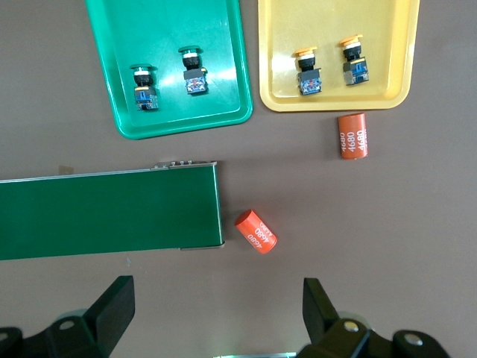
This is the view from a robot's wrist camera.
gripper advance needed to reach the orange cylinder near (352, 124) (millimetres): 364
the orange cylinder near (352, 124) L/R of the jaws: right
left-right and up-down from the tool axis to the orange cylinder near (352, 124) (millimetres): right by 214 / up by 117
